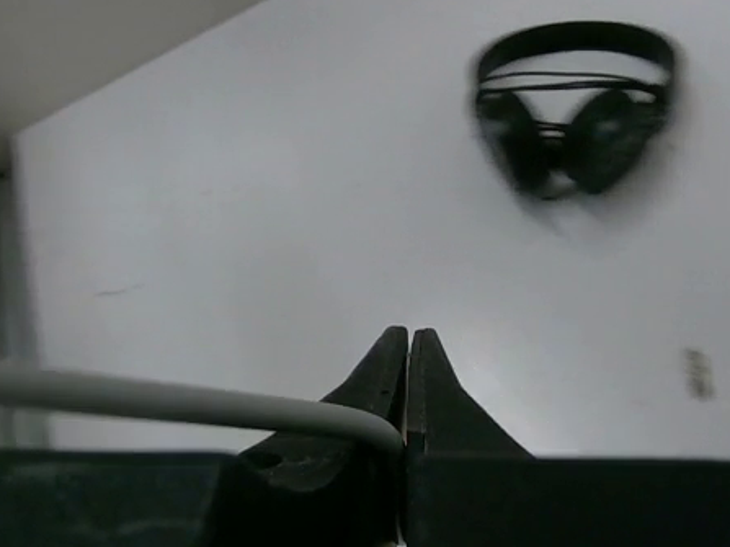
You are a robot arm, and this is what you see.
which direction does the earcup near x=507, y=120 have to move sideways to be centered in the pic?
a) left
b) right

a) left

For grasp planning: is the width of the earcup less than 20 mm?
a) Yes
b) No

b) No

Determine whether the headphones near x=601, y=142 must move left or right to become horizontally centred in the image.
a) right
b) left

b) left

